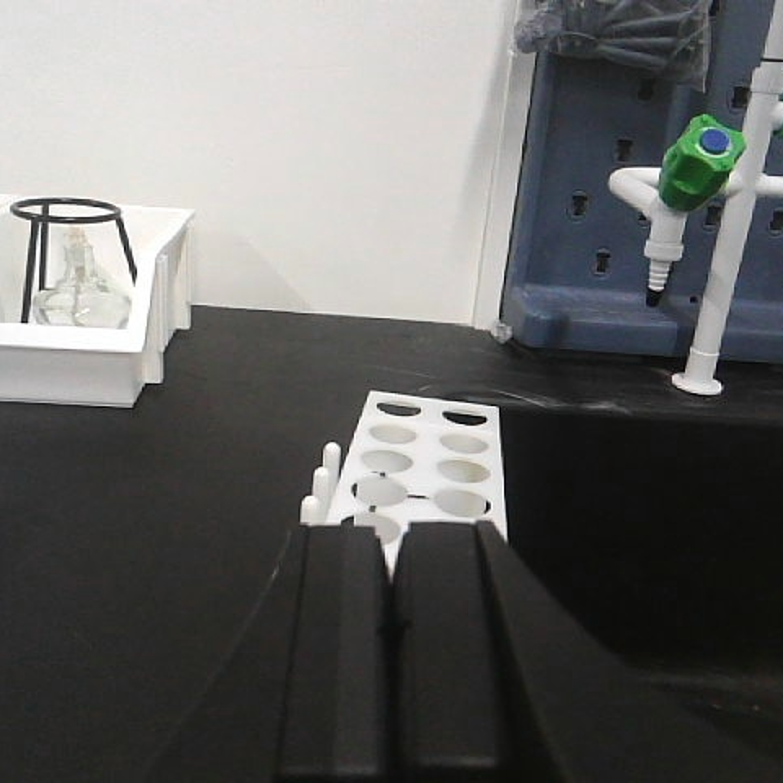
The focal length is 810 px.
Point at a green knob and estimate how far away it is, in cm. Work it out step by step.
Position in the image: (703, 155)
Endpoints: (669, 149), (724, 181)
Size in pixels = √((724 − 669)² + (181 − 149)²) = 64 px
Real size ≈ 3.8 cm
Distance = focal length × real size / size in pixels = 810 × 3.8 / 64 = 48.1 cm
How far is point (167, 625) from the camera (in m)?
0.387
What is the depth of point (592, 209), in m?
0.808
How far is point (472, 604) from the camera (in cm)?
9.6
